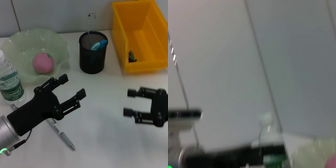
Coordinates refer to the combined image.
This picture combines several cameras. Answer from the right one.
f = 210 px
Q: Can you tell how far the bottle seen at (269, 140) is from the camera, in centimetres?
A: 44.6 centimetres.
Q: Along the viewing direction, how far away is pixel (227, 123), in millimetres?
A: 881 millimetres.
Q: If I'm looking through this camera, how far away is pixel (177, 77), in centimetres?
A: 84.0 centimetres.
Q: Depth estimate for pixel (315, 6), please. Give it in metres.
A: 0.633 metres.
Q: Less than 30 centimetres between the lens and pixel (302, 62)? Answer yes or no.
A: No.
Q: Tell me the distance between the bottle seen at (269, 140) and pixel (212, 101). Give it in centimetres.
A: 47.0 centimetres.
